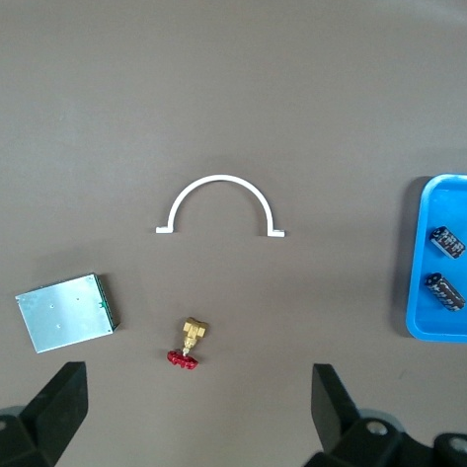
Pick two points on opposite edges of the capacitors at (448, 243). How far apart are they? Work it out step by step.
Real size: about 5.8 cm
Opposite edges: (434, 230), (460, 255)
Size in pixels = sqrt((460 - 434)^2 + (255 - 230)^2) = 36 px
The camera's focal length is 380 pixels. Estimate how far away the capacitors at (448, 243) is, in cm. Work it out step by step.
Distance = focal length * real size / size in pixels = 380 * 5.8 / 36 = 61.2 cm
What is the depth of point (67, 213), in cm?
61.0
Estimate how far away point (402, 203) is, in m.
0.607
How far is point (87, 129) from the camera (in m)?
0.593
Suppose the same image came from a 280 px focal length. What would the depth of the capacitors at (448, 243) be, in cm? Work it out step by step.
Distance = focal length * real size / size in pixels = 280 * 5.8 / 36 = 45.1 cm
